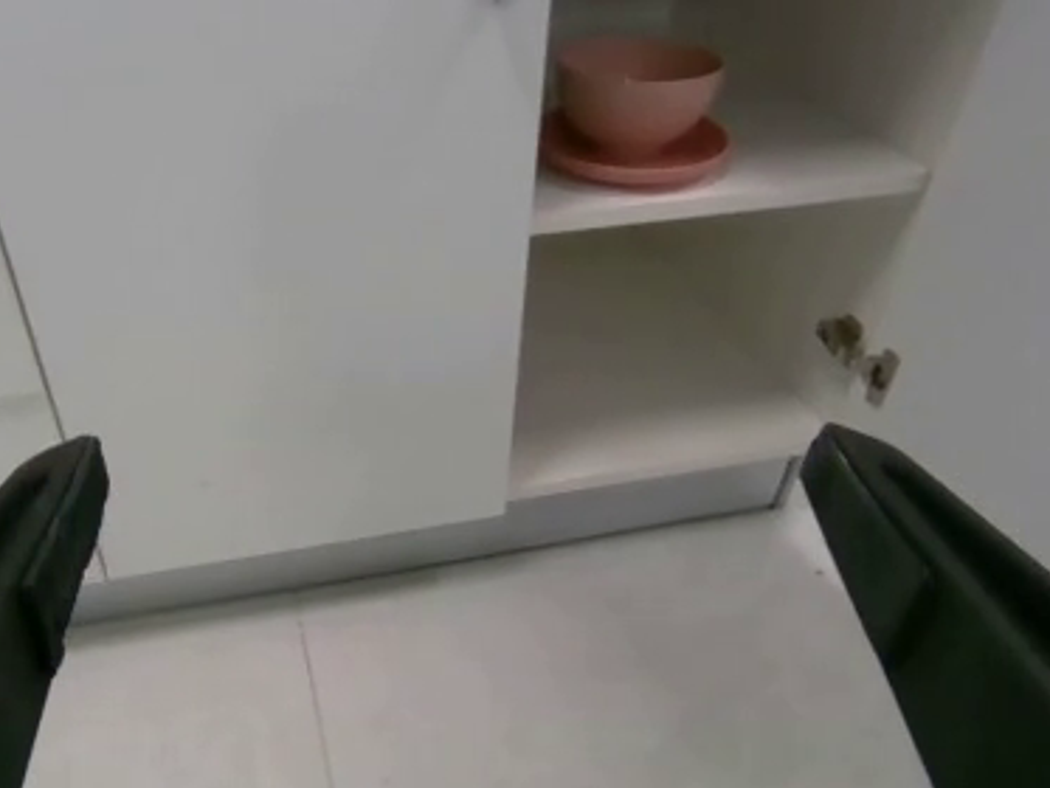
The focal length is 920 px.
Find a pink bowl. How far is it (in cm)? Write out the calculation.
Position in the image: (634, 85)
Edges: (561, 97), (716, 97)
Size in pixels = 716 - 561 = 155 px
True size ≈ 12.8 cm
Depth = focal length · true size / size in pixels = 920 · 12.8 / 155 = 76.0 cm
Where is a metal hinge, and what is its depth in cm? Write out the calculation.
Position in the image: (840, 333)
Edges: (837, 319), (891, 388)
Size in pixels = √((891 - 837)² + (388 - 319)²) = 88 px
True size ≈ 8.7 cm
Depth = focal length · true size / size in pixels = 920 · 8.7 / 88 = 91.0 cm
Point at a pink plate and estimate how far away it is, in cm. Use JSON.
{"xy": [691, 164], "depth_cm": 76.0}
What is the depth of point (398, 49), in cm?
60.8
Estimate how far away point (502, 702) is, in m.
0.859
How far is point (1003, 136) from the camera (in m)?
0.716
